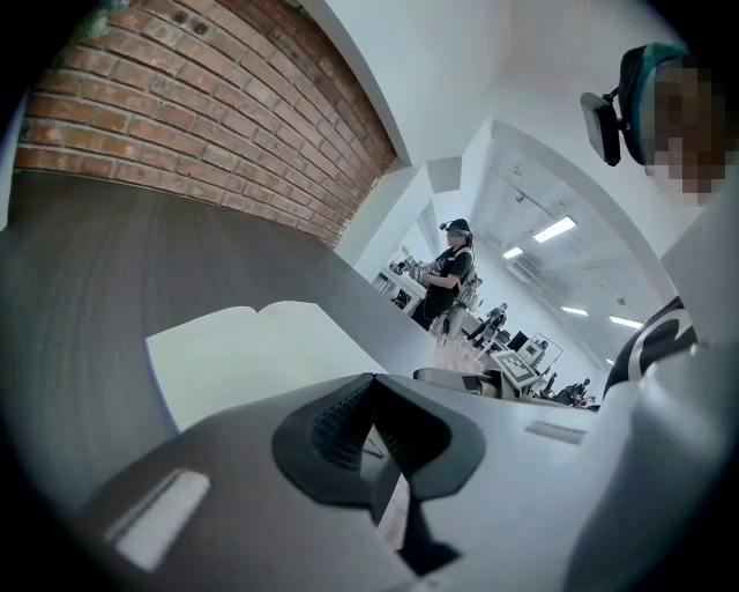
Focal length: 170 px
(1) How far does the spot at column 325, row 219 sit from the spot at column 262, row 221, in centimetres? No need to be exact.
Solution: 36 cm
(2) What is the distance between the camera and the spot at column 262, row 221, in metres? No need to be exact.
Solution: 0.57 m
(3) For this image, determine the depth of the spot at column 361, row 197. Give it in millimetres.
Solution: 960 mm
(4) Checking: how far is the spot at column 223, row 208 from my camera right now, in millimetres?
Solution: 435 mm
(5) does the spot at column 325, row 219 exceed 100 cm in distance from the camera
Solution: no
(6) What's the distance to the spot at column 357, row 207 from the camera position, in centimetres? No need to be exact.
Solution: 100 cm
